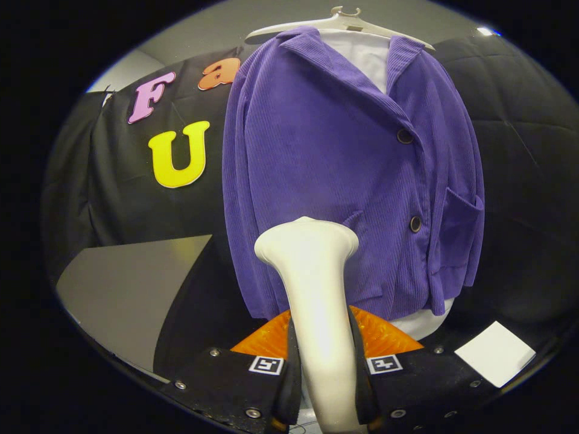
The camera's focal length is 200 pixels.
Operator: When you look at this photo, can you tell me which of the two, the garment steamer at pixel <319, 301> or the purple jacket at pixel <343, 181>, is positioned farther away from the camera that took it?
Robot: The purple jacket is more distant.
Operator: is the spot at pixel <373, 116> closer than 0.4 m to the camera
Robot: yes
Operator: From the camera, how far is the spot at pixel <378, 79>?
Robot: 17.8 cm.
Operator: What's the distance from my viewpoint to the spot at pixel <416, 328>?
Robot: Roughly 24.8 cm from the viewpoint.
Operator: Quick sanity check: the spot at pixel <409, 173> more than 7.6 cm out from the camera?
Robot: yes
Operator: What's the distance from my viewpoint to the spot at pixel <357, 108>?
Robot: It's about 18.0 cm away.
